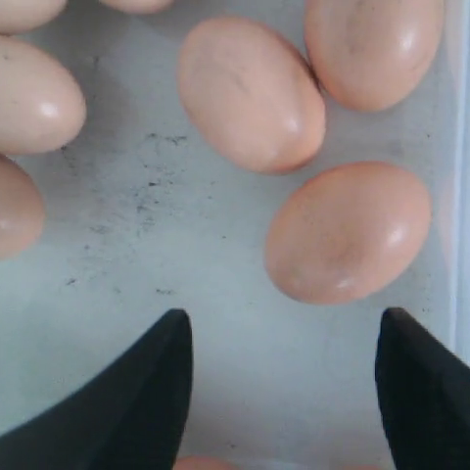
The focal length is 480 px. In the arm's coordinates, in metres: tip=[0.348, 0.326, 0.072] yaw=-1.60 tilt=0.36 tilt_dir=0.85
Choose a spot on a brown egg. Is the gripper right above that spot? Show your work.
Brown egg: at (352, 229)
Going straight down, the gripper lands at: (308, 308)
Gap right in the picture ≈ 0.012 m
Gap up in the picture ≈ 0.025 m
Picture right, in the arm's axes = (cos(yaw), sin(yaw)) = (cos(-1.60), sin(-1.60)) = (-0.029, -1.000)
Picture up, in the arm's axes = (-sin(yaw), cos(yaw)) = (1.000, -0.029)
Move = gap right × picture right + gap up × picture up = 0.012 × (-0.029, -1.000) + 0.025 × (1.000, -0.029) = (0.025, -0.013) m
Goal = tip + move = (0.348, 0.326) + (0.025, -0.013) = (0.373, 0.313) m
Length of the move = √(0.025² + (-0.013)²) = 0.028 m
Lined up (within 0.02 m)? 0.028 ≥ 0.02, so no
